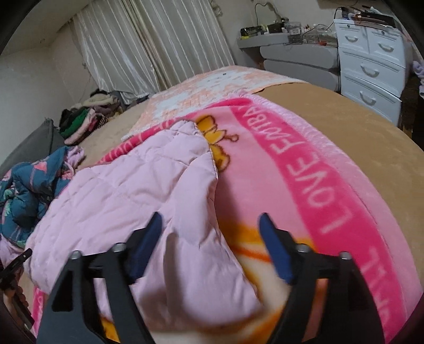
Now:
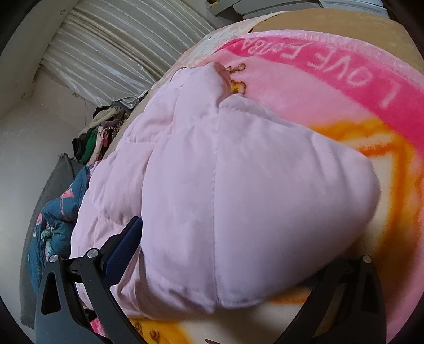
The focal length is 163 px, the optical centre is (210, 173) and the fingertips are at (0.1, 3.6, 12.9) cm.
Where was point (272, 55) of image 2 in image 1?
[264, 141]
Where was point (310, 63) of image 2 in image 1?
[290, 166]
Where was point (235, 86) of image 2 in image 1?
[221, 156]
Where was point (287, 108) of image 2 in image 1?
[250, 204]
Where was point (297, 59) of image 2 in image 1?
[281, 157]
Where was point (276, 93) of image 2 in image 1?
[249, 184]
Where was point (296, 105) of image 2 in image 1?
[257, 206]
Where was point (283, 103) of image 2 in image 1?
[250, 197]
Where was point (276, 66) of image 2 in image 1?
[261, 155]
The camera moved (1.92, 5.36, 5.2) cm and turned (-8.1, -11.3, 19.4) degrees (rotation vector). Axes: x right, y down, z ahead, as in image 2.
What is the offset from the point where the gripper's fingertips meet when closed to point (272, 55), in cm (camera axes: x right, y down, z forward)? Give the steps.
In image 1: (264, 141)
Lens distortion: too large to triangulate
Estimated depth ≈ 19.9 cm
Right of the camera ≈ 10.1 cm
Down from the camera ≈ -19.4 cm
From the fingertips = (right, down, depth) - fingertips = (10.1, -19.4, 19.9) - (0.1, 3.6, 12.9) = (10.0, -23.0, 7.0) cm
Would the fingertips close on that exact spot? no
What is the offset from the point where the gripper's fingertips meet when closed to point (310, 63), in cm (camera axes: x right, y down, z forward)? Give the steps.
In image 1: (290, 166)
Lens distortion: too large to triangulate
Estimated depth ≈ 14.1 cm
Right of the camera ≈ 12.7 cm
Down from the camera ≈ -14.1 cm
From the fingertips = (right, down, depth) - fingertips = (12.7, -14.1, 14.1) - (0.1, 3.6, 12.9) = (12.6, -17.7, 1.2) cm
Would the fingertips close on that exact spot? no
